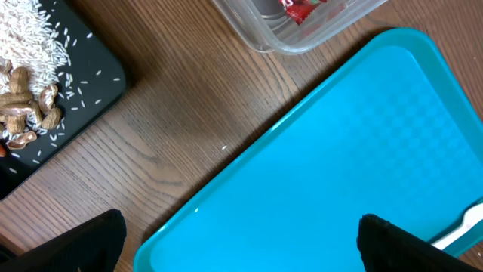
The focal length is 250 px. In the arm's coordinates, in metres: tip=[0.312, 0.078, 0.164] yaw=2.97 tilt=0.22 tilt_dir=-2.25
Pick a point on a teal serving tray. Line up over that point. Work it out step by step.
Teal serving tray: at (373, 149)
Where the gripper would land: (224, 126)
Gap right in the picture ≈ 0.170 m
Gap up in the picture ≈ -0.028 m
Picture right, in the arm's axes = (cos(yaw), sin(yaw)) = (cos(2.97), sin(2.97)) = (-0.985, 0.171)
Picture up, in the arm's axes = (-sin(yaw), cos(yaw)) = (-0.171, -0.985)
Move = gap right · picture right + gap up · picture up = 0.170 · (-0.985, 0.171) + (-0.028) · (-0.171, -0.985) = (-0.163, 0.057) m
Goal = tip + move = (0.312, 0.078) + (-0.163, 0.057) = (0.149, 0.135) m
Length of the move = √((-0.163)² + 0.057²) = 0.173 m
Lined up before moving (within 0.02 m)? 0.173 ≥ 0.02, so no
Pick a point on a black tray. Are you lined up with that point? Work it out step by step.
Black tray: at (93, 59)
Where the gripper would land: (224, 126)
Gap right in the picture ≈ -0.121 m
Gap up in the picture ≈ 0.066 m
Picture right, in the arm's axes = (cos(yaw), sin(yaw)) = (cos(2.97), sin(2.97)) = (-0.985, 0.171)
Picture up, in the arm's axes = (-sin(yaw), cos(yaw)) = (-0.171, -0.985)
Move = gap right · picture right + gap up · picture up = -0.121 · (-0.985, 0.171) + 0.066 · (-0.171, -0.985) = (0.108, -0.086) m
Goal = tip + move = (0.312, 0.078) + (0.108, -0.086) = (0.420, -0.008) m
Length of the move = √(0.108² + (-0.086)²) = 0.138 m
Lined up (within 0.02 m)? 0.138 ≥ 0.02, so no
